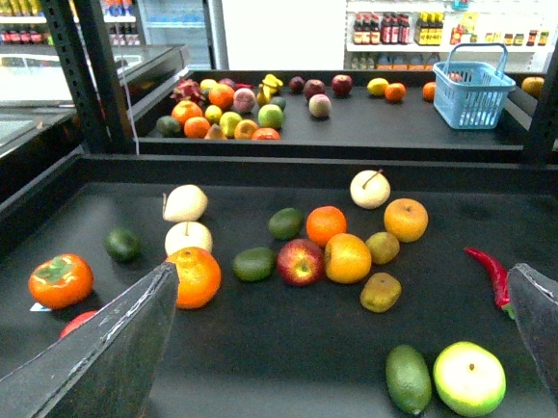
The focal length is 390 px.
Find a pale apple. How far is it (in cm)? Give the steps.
Pixel: (187, 236)
Edges: (165, 240), (211, 236)
Size in the image = √((211 − 165)² + (240 − 236)²) = 46 px
Actual size ≈ 8.4 cm
Distance from the camera = focal length × actual size / size in the image = 390 × 8.4 / 46 = 71.2 cm
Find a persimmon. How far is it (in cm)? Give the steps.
Pixel: (60, 280)
Edges: (49, 259), (72, 305)
Size in the image = √((72 − 49)² + (305 − 259)²) = 51 px
Actual size ≈ 8.3 cm
Distance from the camera = focal length × actual size / size in the image = 390 × 8.3 / 51 = 63.5 cm
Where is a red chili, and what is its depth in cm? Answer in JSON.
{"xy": [490, 269], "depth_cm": 69.0}
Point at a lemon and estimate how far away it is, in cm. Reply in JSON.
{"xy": [230, 119], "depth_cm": 125.7}
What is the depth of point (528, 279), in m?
0.092
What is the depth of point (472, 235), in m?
0.794
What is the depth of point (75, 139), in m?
1.092
